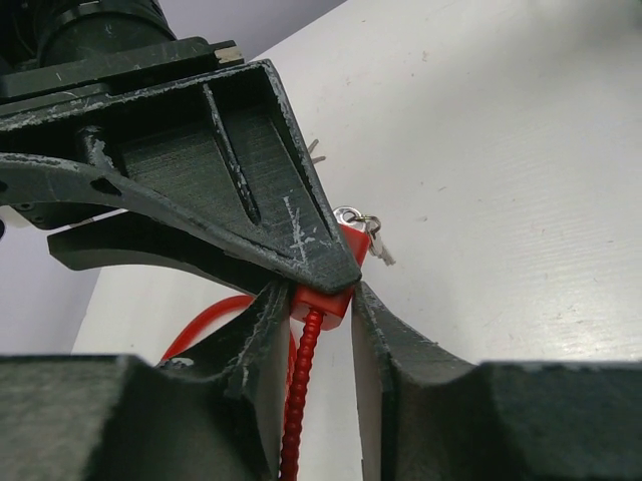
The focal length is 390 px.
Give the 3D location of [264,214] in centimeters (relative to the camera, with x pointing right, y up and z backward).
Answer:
(-1.8, 0.9, -12.4)

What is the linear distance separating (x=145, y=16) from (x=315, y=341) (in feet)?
0.480

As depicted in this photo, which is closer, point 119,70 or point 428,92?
point 119,70

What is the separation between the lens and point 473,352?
25.2 cm

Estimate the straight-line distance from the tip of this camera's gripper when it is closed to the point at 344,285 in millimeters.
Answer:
31

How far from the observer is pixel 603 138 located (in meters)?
0.267

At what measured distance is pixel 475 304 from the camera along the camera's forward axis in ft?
0.871

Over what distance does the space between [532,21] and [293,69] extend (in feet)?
1.011

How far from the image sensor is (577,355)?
0.221 meters

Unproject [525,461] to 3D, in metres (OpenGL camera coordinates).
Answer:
(0.015, -0.016, -0.029)

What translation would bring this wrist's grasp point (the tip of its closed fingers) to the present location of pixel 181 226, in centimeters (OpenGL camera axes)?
(-4.4, 2.4, 2.5)

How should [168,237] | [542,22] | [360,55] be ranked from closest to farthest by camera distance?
[168,237] → [542,22] → [360,55]

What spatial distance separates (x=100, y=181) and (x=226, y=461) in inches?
3.54

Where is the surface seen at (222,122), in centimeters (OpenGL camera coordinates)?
(-3.2, 4.0, -12.8)

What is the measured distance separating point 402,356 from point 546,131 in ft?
0.931

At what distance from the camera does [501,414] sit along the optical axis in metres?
0.032

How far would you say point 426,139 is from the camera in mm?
355

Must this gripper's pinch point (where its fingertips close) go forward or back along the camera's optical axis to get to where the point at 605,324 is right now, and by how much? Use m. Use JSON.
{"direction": "forward", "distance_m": 0.071}

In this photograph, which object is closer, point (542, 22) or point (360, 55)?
point (542, 22)

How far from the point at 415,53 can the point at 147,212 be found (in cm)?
38.6

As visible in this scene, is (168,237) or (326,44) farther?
(326,44)

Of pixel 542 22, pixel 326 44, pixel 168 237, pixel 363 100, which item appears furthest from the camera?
pixel 326 44

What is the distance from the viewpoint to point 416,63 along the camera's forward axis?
411mm

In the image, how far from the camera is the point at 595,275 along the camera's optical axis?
0.234m

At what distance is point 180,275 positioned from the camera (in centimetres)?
47.8

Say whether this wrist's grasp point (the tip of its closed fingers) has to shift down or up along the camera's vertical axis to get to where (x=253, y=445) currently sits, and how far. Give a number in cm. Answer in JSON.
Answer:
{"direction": "down", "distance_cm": 1.8}

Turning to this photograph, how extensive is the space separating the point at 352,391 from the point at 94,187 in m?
0.229
